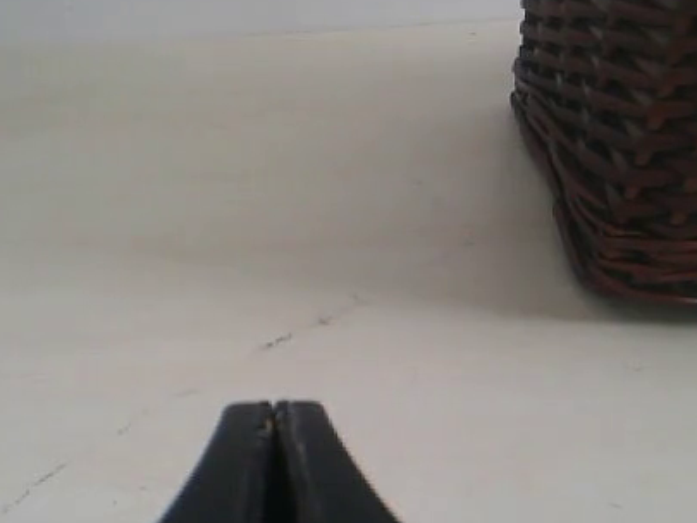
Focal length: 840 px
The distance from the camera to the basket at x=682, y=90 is 348 millimetres.
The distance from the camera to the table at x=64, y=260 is 421 millimetres.
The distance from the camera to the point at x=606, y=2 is 387 millimetres.
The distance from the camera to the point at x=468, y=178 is 487 millimetres.
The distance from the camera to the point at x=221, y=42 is 651 millimetres.
